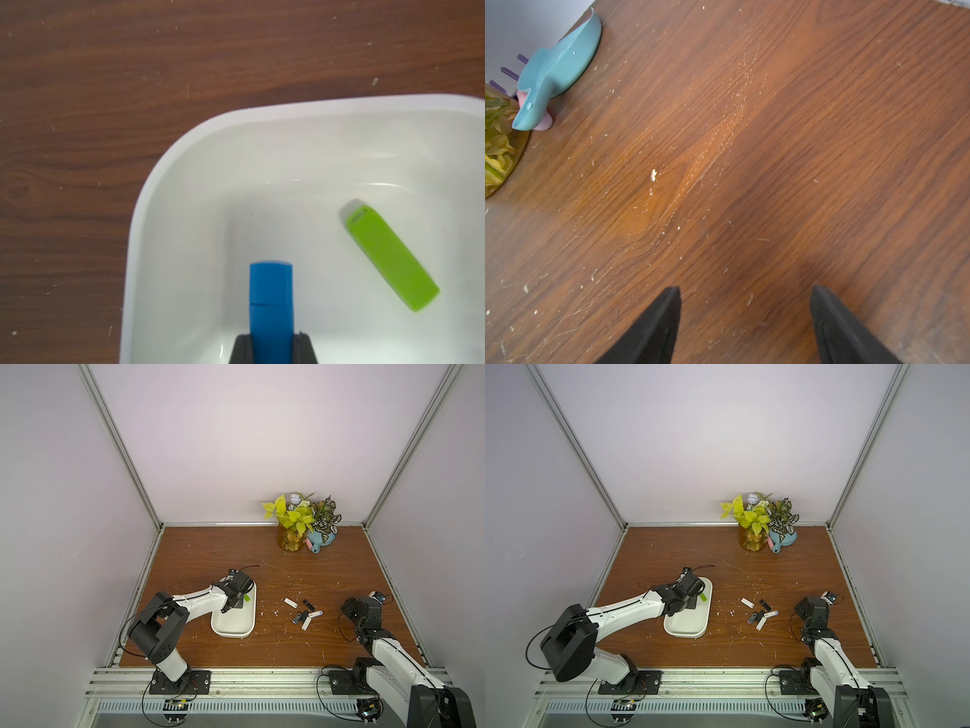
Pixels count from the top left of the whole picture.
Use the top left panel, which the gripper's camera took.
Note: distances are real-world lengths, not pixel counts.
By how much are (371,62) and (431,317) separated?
152mm

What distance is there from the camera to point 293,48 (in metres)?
0.17

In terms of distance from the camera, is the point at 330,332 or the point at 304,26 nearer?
the point at 330,332

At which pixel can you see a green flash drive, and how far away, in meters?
(391, 253), 0.129 meters

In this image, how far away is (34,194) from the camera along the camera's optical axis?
0.21 metres

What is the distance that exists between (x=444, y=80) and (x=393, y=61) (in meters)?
0.03

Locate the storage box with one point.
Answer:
(305, 110)

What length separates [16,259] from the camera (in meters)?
0.21

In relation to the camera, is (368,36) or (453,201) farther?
(368,36)

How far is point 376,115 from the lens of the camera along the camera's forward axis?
0.302 feet

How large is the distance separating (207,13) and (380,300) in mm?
222

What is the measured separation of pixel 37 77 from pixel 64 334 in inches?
7.45

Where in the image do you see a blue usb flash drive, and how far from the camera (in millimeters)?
(271, 292), 88 millimeters

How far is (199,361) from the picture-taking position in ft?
0.49

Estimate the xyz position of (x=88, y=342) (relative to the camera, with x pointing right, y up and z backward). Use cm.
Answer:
(-10.4, -10.4, -18.2)

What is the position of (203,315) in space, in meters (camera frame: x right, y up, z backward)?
(-0.022, -0.076, -0.152)

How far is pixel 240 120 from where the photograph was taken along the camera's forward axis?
0.10m

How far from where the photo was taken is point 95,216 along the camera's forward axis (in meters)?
0.20

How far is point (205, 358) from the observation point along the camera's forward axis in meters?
0.15
